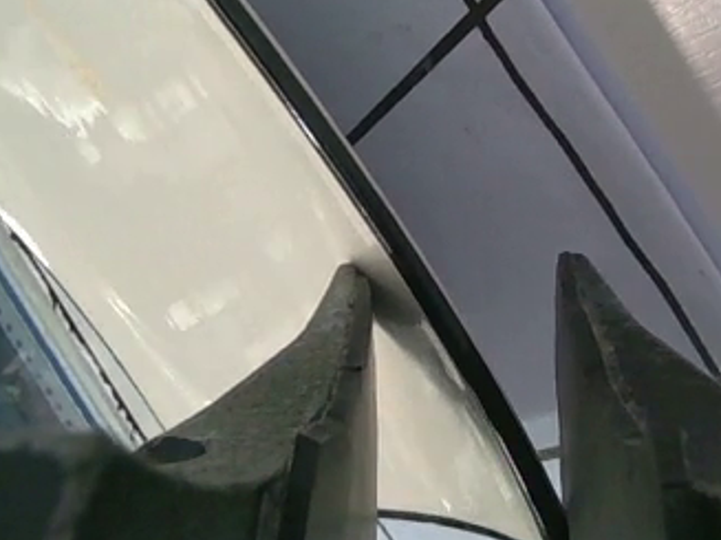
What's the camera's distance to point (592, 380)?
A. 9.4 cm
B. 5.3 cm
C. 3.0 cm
A.
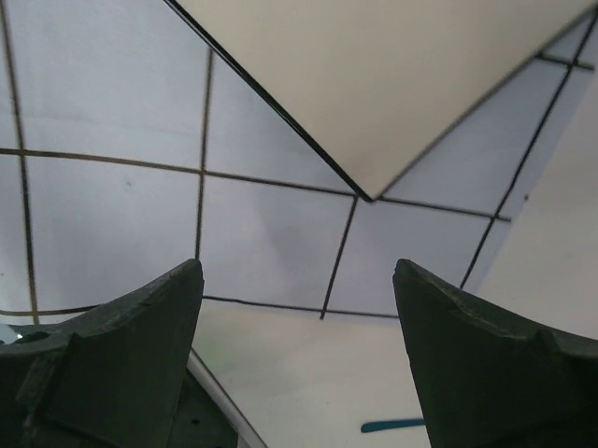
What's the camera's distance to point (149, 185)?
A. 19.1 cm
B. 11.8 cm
A.
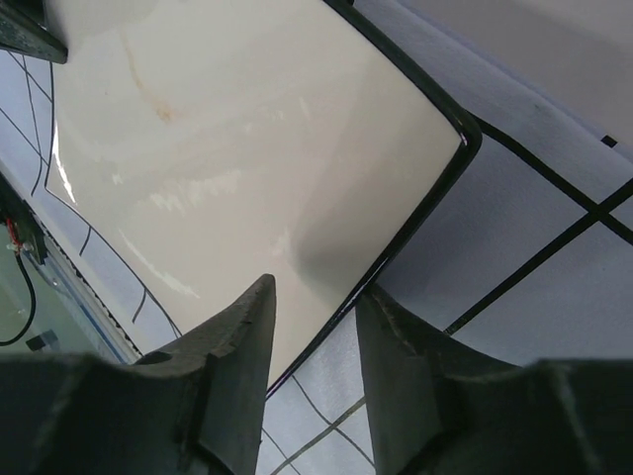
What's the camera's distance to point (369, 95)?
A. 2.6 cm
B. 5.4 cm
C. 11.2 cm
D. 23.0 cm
C.
